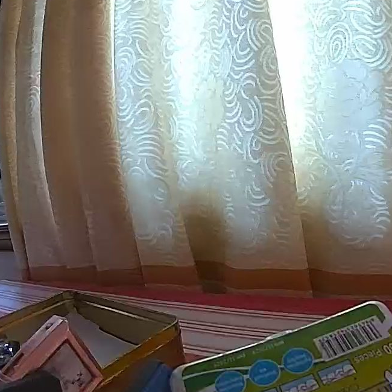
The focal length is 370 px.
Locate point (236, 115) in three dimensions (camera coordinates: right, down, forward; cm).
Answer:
(4.6, -10.0, 45.2)

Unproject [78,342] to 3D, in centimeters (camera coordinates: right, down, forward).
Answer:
(-6.3, 6.8, 17.0)

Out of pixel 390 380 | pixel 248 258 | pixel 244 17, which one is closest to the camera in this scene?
pixel 390 380

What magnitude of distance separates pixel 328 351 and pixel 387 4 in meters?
0.421

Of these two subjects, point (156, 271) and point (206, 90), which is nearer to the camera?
point (206, 90)

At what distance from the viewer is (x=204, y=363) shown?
0.107m

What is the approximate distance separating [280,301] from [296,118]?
23.6 cm

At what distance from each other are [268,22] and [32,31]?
427 mm

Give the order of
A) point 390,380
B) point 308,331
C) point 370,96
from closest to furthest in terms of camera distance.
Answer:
point 390,380 → point 308,331 → point 370,96

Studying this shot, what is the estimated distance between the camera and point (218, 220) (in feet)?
1.698

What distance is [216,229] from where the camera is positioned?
52.3cm

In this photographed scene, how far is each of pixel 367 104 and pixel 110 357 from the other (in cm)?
39.3

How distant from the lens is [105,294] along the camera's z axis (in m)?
0.559

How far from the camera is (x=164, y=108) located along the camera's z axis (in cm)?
52.8

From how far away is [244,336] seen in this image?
37.5 cm

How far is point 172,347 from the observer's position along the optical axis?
0.991 ft

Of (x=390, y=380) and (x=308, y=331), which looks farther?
(x=308, y=331)

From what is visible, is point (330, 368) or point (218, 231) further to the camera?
point (218, 231)

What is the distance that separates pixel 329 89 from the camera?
41.6 centimetres

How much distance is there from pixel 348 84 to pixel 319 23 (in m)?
0.090

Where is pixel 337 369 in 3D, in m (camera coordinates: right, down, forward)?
(0.039, 0.050, 0.091)

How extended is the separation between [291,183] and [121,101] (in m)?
0.264

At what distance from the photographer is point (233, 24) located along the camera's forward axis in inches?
17.09
